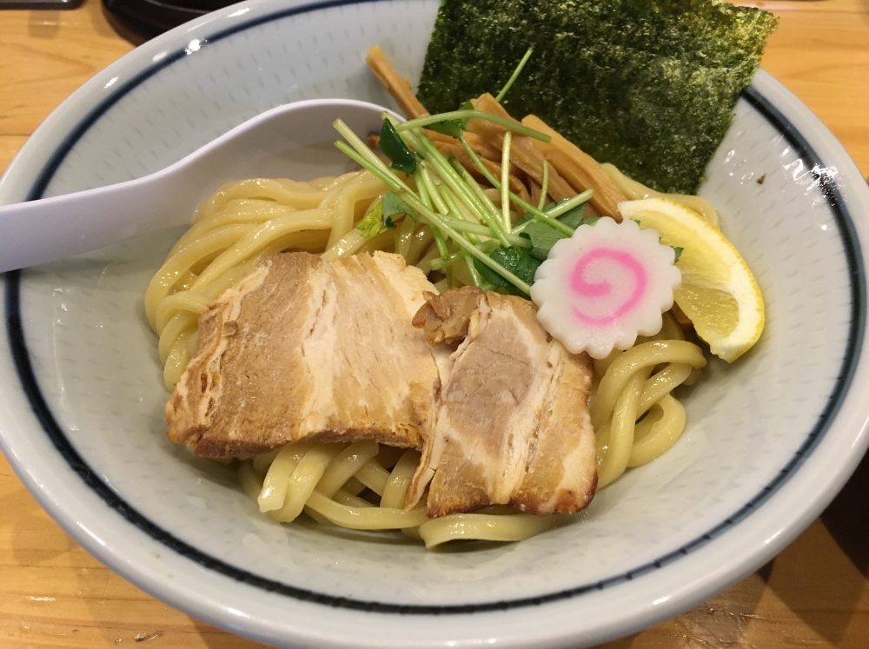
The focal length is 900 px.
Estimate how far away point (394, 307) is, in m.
0.23
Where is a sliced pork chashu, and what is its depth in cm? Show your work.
Pixel: (309, 360)
Endpoints: (166, 407), (414, 328)
Span in the image = sqrt((414 - 166)^2 + (407 - 328)^2) = 260 px
Actual span: about 6.3 cm
Distance = focal length * actual span / span in the image = 900 * 6.3 / 260 = 21.8 cm
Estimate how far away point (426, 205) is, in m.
0.25
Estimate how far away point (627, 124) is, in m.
0.27
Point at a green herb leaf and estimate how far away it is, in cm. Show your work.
Pixel: (550, 233)
Endpoints: (531, 241), (596, 216)
Span in the image = sqrt((596 - 531)^2 + (241 - 216)^2) = 70 px
Actual span: about 1.9 cm
Distance = focal length * actual span / span in the image = 900 * 1.9 / 70 = 24.4 cm
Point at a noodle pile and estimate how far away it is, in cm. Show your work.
Pixel: (371, 464)
Endpoints: (154, 277), (679, 433)
Span in the image = sqrt((679 - 154)^2 + (433 - 277)^2) = 548 px
Actual span: about 14.4 cm
Distance = focal length * actual span / span in the image = 900 * 14.4 / 548 = 23.6 cm
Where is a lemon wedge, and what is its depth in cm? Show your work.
Pixel: (706, 275)
Endpoints: (655, 197), (751, 347)
Span in the image = sqrt((751 - 655)^2 + (347 - 197)^2) = 178 px
Actual span: about 4.6 cm
Distance = focal length * actual span / span in the image = 900 * 4.6 / 178 = 23.3 cm
